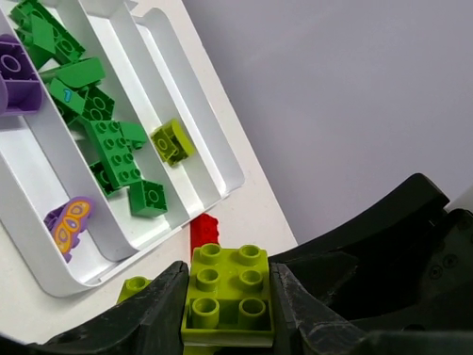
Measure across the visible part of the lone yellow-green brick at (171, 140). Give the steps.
Physical size ≈ 4.6 cm
Opposite edges: (162, 125), (182, 159)
Size in pixels = √((182 - 162)² + (159 - 125)²) = 39 px
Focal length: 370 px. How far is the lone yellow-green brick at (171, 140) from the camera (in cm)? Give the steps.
Distance from the camera = focal length × physical size / size in pixels = 370 × 4.6 / 39 = 43.6 cm
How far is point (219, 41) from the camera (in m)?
0.699
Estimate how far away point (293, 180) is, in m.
0.740
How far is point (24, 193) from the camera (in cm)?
25.2
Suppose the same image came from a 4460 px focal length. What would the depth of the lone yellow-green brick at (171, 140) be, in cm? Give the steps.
Distance from the camera = focal length × physical size / size in pixels = 4460 × 4.6 / 39 = 526.1 cm
